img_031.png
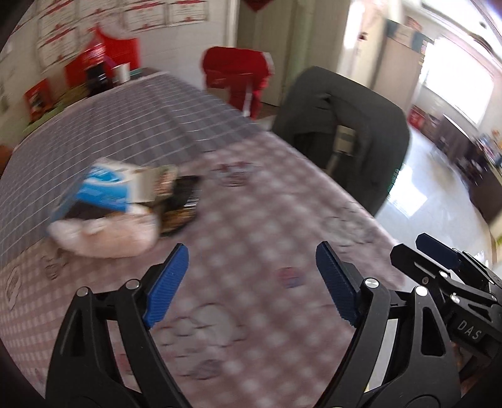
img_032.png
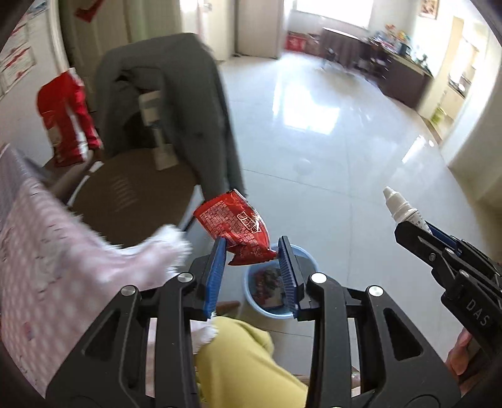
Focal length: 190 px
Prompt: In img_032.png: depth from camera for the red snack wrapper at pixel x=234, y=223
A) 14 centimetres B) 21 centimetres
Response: A)

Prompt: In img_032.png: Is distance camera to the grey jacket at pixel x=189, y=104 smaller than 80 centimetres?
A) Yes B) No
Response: A)

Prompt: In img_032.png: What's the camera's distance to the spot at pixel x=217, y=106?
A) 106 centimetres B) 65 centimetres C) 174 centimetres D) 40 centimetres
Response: D)

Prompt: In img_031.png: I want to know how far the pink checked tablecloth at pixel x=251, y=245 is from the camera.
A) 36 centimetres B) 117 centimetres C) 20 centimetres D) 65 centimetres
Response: C)

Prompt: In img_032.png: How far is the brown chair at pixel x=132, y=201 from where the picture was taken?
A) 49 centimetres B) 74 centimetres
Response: A)

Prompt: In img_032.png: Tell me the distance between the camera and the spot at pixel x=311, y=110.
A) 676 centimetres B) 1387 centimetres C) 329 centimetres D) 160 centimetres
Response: D)

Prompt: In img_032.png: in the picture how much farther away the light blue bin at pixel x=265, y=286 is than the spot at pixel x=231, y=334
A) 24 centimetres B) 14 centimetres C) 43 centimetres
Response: C)

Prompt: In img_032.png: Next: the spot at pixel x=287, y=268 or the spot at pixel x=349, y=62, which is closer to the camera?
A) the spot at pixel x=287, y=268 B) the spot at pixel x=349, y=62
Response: A)

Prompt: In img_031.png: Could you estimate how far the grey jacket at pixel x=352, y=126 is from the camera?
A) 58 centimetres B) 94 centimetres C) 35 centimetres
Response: A)

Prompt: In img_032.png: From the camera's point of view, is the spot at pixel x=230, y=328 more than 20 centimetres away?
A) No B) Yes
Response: B)

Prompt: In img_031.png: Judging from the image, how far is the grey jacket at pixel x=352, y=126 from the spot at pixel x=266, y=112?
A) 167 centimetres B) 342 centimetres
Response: A)

